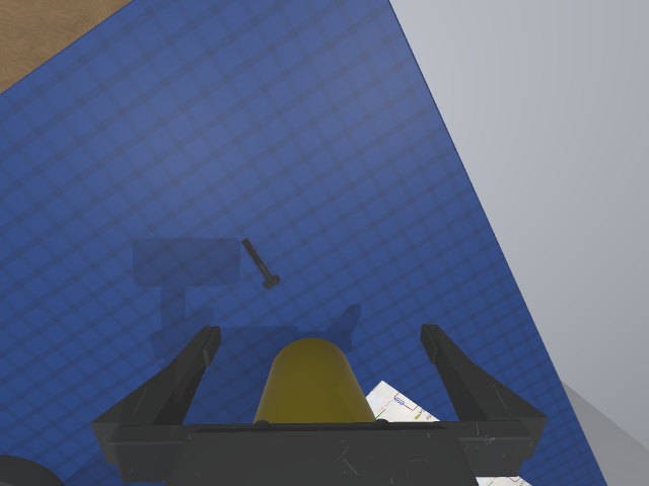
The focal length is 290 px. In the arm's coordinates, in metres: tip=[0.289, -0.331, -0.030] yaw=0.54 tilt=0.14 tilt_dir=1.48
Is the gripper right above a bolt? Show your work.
Bolt: at (262, 266)
Spot straight below the gripper: (313, 281)
Offset right in the picture ≈ -0.035 m
Offset up in the picture ≈ 0.015 m
Picture right, in the arm's axes = (cos(yaw), sin(yaw)) = (cos(0.54), sin(0.54)) = (0.858, 0.514)
Picture up, in the arm's axes = (-sin(yaw), cos(yaw)) = (-0.514, 0.858)
Move = offset right · picture right + offset up · picture up = -0.035 · (0.858, 0.514) + 0.015 · (-0.514, 0.858) = (-0.038, -0.005) m
New position = tip + move = (0.289, -0.331) + (-0.038, -0.005) = (0.251, -0.336) m
Length of the move = √((-0.038)² + (-0.005)²) = 0.038 m
Lined up (within 0.02 m)? 0.038 ≥ 0.02, so no
